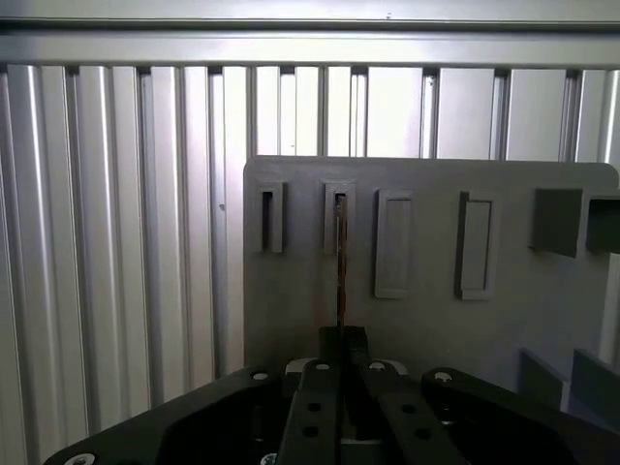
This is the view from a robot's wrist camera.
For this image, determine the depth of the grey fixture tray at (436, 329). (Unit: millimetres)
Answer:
217 mm
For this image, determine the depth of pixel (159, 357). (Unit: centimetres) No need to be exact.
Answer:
23 cm
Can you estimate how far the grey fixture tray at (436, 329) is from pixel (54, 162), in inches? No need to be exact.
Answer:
9 in
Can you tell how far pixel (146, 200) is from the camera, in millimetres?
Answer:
221 mm
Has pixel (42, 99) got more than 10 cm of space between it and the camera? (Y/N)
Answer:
Y
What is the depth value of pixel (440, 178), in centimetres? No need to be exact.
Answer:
21 cm
